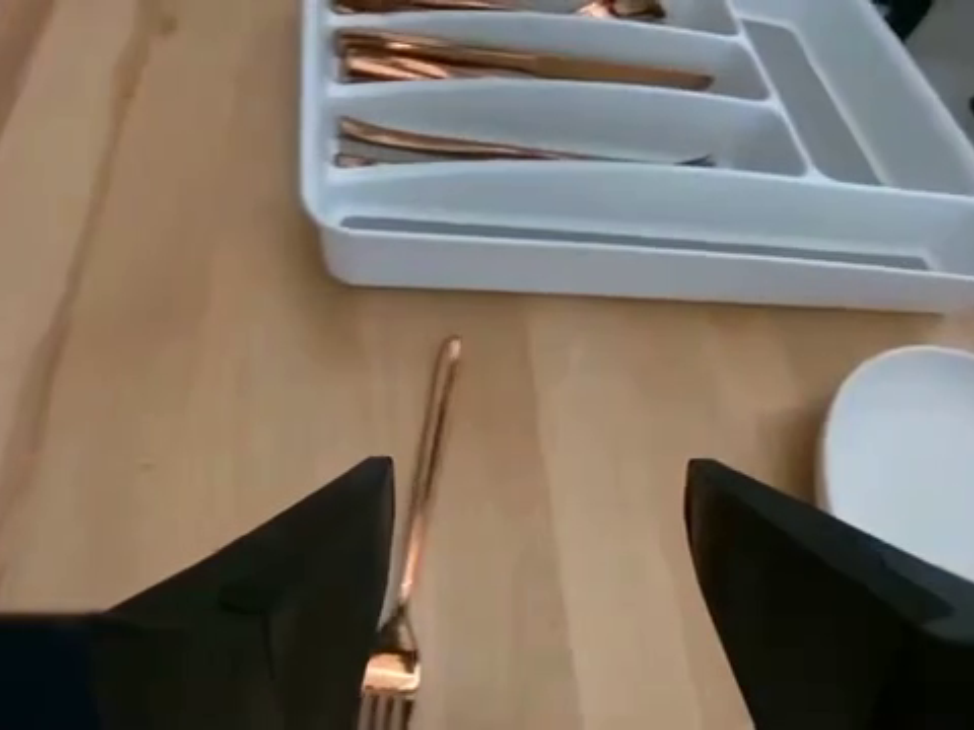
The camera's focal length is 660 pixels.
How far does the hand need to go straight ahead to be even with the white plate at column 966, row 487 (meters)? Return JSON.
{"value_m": 0.173}
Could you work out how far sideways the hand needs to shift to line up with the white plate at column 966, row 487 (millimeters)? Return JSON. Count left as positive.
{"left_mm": -219}
